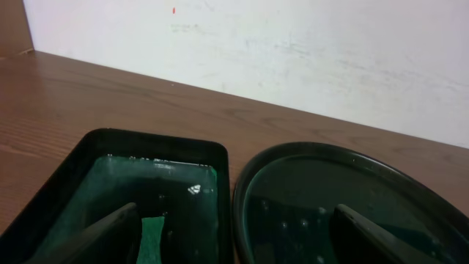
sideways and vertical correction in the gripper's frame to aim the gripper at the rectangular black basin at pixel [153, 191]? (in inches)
4 inches to the left and 5 inches down
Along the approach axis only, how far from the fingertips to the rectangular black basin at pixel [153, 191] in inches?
6 inches
